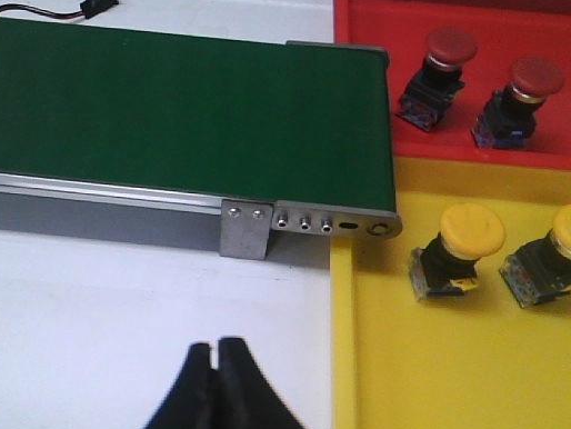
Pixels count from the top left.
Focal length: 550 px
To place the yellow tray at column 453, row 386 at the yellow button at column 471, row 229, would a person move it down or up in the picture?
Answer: up
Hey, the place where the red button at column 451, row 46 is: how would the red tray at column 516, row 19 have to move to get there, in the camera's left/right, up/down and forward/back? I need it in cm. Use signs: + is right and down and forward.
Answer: -12.4, 7.3, -13.8
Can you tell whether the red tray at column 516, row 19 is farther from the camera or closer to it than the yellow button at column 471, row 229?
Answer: farther
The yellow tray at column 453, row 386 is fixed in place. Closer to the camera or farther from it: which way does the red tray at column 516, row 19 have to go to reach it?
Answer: closer
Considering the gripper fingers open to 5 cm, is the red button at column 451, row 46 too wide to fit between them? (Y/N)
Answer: N
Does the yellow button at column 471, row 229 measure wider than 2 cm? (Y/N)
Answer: Y
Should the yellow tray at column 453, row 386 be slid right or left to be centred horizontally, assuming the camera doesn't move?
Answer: left
